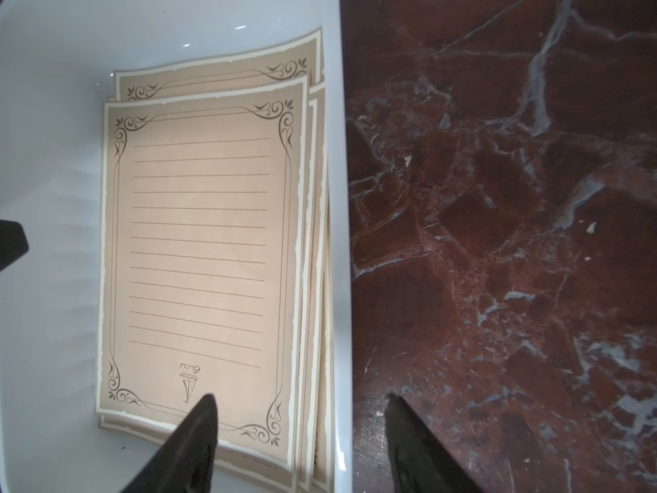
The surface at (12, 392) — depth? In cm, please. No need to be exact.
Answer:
18 cm
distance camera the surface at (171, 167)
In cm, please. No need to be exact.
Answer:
21 cm
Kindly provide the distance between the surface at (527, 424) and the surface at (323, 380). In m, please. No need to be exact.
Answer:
0.12 m
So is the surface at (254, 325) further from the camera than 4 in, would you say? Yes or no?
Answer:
Yes
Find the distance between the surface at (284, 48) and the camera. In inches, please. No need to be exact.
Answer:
8 in
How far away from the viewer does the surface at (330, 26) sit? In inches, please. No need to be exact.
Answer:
5 in
